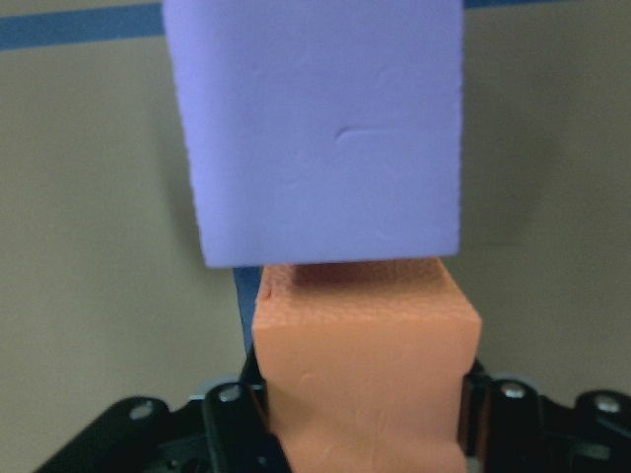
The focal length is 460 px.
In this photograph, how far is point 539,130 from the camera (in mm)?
159

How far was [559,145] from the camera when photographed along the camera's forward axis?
16.0 centimetres

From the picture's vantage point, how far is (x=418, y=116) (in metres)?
0.095

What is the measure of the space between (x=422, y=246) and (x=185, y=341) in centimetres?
12.0

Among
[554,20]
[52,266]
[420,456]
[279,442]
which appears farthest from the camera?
[52,266]

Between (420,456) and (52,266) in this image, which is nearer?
(420,456)

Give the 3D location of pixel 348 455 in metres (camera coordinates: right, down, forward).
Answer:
(0.007, 0.062, 0.129)

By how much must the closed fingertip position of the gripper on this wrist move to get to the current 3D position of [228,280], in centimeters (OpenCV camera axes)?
(-4.8, -2.1, 1.8)

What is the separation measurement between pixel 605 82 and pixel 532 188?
1.63 inches

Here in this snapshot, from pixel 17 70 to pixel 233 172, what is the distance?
0.111 meters

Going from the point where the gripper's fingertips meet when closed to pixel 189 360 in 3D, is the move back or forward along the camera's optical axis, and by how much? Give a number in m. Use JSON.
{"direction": "forward", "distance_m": 0.029}

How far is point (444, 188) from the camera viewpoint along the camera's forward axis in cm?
9.9

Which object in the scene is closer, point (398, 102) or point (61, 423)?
point (398, 102)

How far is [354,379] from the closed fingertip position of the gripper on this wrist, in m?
0.038

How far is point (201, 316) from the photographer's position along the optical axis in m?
0.182

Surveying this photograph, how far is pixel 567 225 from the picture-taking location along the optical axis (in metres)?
0.169

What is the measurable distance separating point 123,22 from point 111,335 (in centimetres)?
11.7

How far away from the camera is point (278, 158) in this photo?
0.097 metres

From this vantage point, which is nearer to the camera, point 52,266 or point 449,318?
point 449,318

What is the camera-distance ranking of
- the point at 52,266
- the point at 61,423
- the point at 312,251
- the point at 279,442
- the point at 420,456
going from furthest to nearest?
the point at 61,423, the point at 52,266, the point at 420,456, the point at 312,251, the point at 279,442

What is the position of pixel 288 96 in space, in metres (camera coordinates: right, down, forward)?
(-0.007, -0.028, 0.093)

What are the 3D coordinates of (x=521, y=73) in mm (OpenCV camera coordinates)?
(66, -54, 153)

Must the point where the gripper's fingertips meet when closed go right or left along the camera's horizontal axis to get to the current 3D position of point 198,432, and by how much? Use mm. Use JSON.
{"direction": "left", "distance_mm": 39}

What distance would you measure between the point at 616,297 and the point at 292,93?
155 millimetres

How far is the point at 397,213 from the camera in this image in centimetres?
10.1

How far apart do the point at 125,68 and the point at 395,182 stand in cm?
10.9

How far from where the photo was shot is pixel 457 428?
0.283ft
